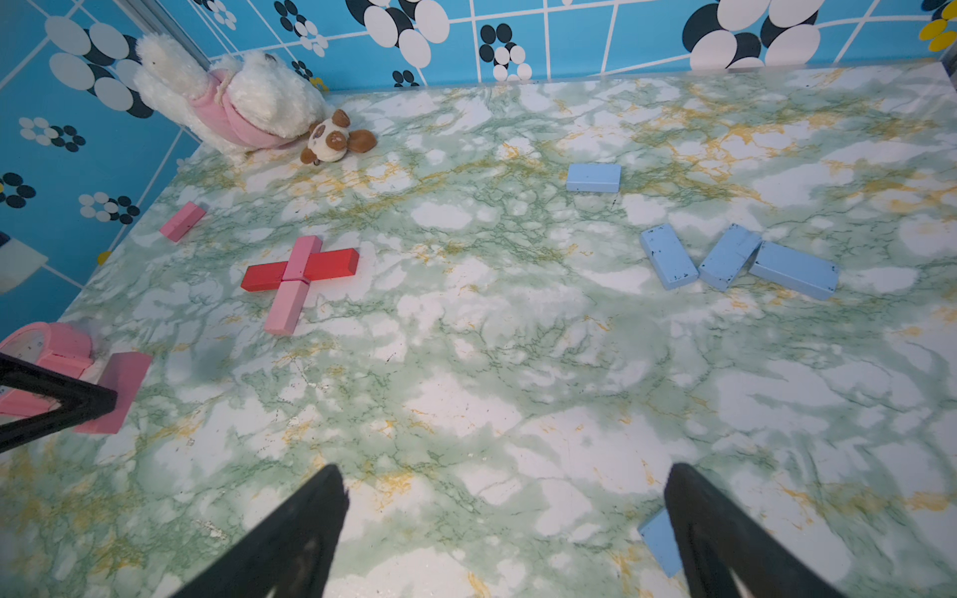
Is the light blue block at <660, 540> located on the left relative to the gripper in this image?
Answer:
Nope
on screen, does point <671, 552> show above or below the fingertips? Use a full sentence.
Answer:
In the photo, point <671, 552> is below the fingertips.
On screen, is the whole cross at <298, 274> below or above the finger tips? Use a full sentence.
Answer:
The whole cross at <298, 274> appears above the finger tips in the photo.
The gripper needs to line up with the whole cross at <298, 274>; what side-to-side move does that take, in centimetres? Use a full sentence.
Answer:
To line the gripper up with the whole cross at <298, 274>, it needs to move 24.7 cm left.
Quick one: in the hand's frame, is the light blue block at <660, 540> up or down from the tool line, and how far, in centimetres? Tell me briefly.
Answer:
It's 16.2 cm down.
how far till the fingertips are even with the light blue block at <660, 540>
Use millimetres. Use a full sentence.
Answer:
Counting only the direction the gripper points, the light blue block at <660, 540> is ahead of the jaw tips by 76 mm.
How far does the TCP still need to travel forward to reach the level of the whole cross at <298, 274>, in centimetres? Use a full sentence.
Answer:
The forward distance from the fingertips along the approach axis to the whole cross at <298, 274> is 31.1 cm.
